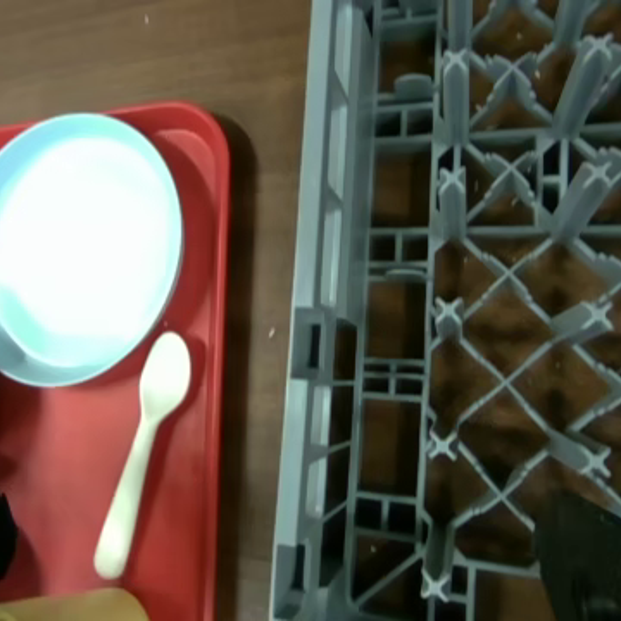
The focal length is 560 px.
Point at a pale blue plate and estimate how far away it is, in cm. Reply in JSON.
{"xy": [71, 226], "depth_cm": 39.5}
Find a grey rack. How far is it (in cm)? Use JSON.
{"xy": [558, 164], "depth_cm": 28.7}
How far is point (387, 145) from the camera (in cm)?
31.8
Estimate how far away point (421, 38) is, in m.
0.329
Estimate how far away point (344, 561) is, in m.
0.294
